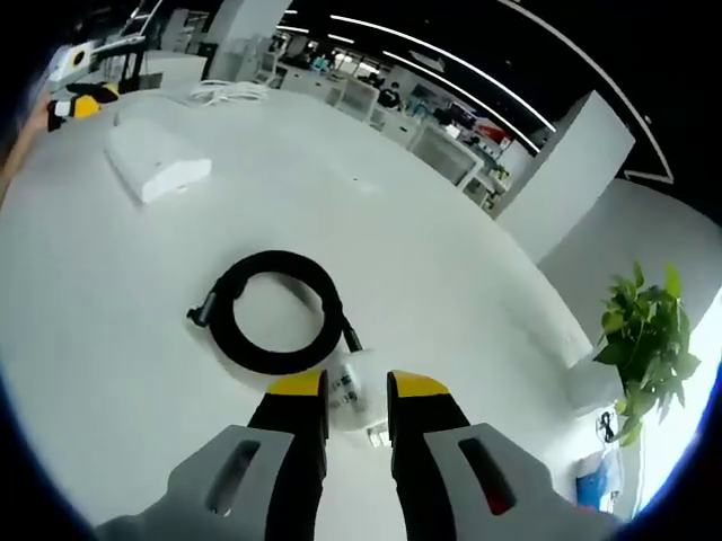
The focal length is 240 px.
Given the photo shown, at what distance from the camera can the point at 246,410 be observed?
0.12m

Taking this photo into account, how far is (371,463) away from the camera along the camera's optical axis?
0.13 meters

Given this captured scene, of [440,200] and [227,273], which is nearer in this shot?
[227,273]

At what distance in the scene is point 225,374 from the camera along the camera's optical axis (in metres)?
0.13

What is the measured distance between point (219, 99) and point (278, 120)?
6.74 inches

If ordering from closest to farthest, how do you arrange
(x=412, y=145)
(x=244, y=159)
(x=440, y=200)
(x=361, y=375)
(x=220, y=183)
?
(x=361, y=375), (x=220, y=183), (x=244, y=159), (x=440, y=200), (x=412, y=145)

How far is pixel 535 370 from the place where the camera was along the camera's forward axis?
30.8 centimetres

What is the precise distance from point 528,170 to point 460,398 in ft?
9.00

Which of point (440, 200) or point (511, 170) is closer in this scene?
point (440, 200)

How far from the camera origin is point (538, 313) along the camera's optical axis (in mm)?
485

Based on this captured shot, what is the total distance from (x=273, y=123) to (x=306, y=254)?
41.5 centimetres

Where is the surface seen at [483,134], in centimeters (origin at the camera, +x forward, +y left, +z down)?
(388.0, -257.2, -281.1)

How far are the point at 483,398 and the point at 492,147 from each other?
17.314ft

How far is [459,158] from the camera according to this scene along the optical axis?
4.021 feet

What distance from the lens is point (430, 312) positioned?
271 millimetres

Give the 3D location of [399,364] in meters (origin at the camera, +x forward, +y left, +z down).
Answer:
(0.201, -0.037, 0.085)

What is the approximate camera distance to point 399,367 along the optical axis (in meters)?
0.20
